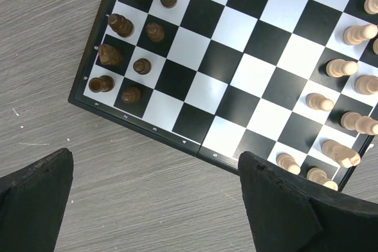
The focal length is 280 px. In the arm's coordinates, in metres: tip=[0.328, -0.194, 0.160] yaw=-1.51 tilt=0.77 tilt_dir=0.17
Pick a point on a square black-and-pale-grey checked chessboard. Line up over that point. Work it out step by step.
Square black-and-pale-grey checked chessboard: at (247, 76)
Spot straight below the gripper: (170, 126)
Error right in the image ≈ 0.071 m
Error up in the image ≈ 0.049 m
Image right, in the arm's axes = (cos(yaw), sin(yaw)) = (cos(-1.51), sin(-1.51)) = (0.061, -0.998)
Image up, in the arm's axes = (-sin(yaw), cos(yaw)) = (0.998, 0.061)
Move = error right * image right + error up * image up = 0.071 * (0.061, -0.998) + 0.049 * (0.998, 0.061) = (0.053, -0.068) m
New position = tip + move = (0.328, -0.194) + (0.053, -0.068) = (0.381, -0.262) m
Length of the move = sqrt(0.053^2 + (-0.068)^2) = 0.086 m
Lined up before moving (within 0.02 m)? 0.086 >= 0.02, so no
